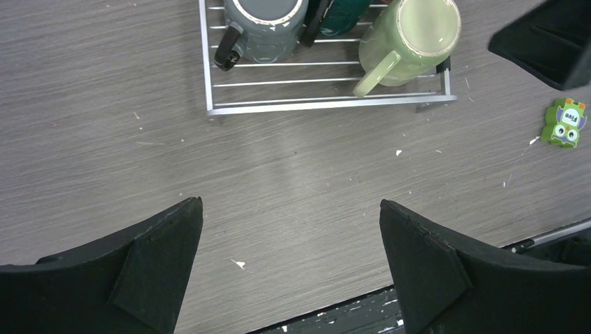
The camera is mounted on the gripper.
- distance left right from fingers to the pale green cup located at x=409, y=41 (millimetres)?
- It comes to 118 mm to the right.
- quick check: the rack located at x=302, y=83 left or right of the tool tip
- The answer is right.
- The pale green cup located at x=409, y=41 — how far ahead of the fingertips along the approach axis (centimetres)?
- 21.2 cm from the fingertips.
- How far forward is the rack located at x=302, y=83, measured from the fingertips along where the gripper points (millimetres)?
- Still 284 mm.
